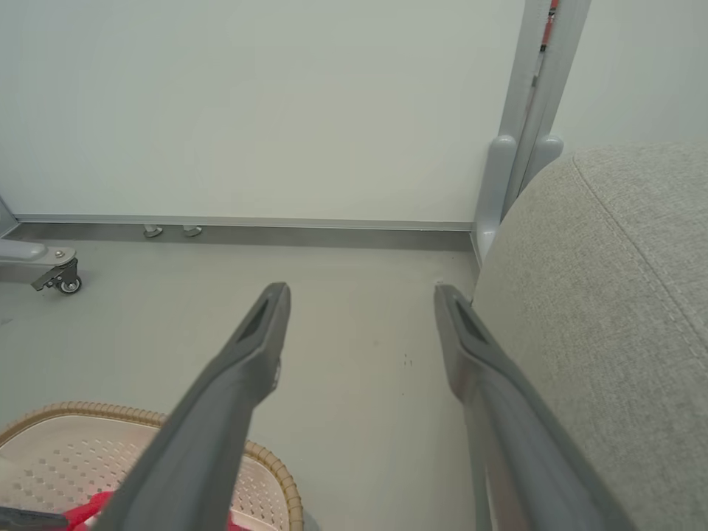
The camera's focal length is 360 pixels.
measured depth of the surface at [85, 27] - 48.4 cm.
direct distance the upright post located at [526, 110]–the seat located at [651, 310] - 43.8 cm.
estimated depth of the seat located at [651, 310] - 17.0 cm.
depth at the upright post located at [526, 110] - 51.8 cm.
